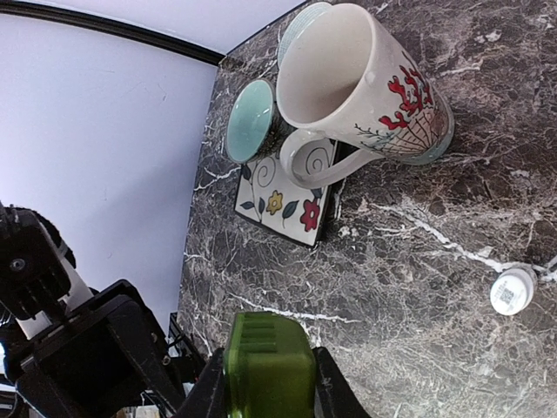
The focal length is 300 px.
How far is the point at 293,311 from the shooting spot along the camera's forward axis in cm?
36.9

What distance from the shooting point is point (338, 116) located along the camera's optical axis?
0.161 metres

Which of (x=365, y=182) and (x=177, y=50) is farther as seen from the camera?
(x=177, y=50)

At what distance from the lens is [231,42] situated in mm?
671

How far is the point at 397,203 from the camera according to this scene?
27.0 centimetres

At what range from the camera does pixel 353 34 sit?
186mm

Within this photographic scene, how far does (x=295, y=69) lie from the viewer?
21.3cm

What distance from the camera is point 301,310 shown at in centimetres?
35.8

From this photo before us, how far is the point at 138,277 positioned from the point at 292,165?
645 mm

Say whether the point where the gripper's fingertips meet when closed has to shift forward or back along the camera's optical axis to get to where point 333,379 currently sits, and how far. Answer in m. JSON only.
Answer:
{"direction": "back", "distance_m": 0.022}

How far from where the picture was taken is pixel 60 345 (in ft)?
0.387

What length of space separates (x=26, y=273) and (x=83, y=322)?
5.3cm

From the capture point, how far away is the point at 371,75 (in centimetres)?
14.4

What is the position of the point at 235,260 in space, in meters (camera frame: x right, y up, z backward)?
(-0.061, -0.089, -0.510)

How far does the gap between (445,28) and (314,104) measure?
17.7 cm

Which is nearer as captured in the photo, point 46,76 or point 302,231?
point 302,231

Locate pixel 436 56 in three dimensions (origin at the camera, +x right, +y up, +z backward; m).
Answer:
(0.166, 0.153, -0.240)

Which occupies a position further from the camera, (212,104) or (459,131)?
(212,104)

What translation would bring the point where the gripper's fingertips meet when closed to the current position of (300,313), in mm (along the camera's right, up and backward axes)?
(38, -79, -266)

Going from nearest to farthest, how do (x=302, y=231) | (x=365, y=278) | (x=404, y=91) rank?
(x=404, y=91) < (x=365, y=278) < (x=302, y=231)

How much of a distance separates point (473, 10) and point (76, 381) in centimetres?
43.2

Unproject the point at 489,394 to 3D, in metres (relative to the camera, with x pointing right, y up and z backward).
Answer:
(0.174, -0.147, -0.161)

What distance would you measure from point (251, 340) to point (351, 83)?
225 millimetres

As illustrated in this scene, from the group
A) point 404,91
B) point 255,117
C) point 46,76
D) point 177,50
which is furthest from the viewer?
point 177,50

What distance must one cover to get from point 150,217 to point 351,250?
0.561 m

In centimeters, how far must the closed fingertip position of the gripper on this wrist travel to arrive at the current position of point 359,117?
13.8

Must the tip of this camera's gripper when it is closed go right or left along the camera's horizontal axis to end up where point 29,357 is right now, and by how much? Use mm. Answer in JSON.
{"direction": "left", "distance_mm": 137}
